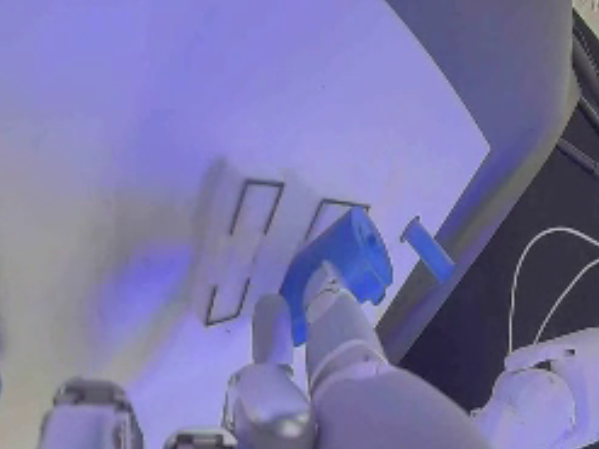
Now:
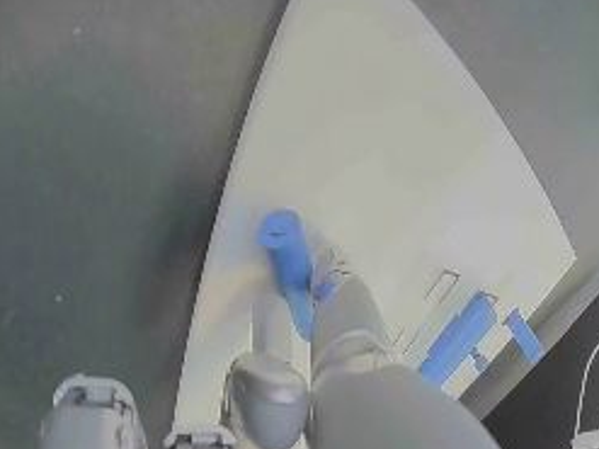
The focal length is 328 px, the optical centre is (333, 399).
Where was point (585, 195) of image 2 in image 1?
[493, 67]
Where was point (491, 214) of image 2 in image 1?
[335, 90]
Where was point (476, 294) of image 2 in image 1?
[331, 213]
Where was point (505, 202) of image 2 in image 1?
[358, 69]
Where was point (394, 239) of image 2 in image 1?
[146, 166]
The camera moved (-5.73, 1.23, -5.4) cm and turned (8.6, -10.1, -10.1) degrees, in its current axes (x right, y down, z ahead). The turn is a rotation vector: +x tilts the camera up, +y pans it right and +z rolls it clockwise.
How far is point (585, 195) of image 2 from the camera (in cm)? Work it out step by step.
Match in image 1: (493, 67)
Lens distortion: too large to triangulate
Depth by eye ≈ 21.7 cm
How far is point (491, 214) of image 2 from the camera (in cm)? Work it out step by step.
Match in image 1: (335, 90)
Lens distortion: too large to triangulate
Depth by eye ≈ 16.6 cm
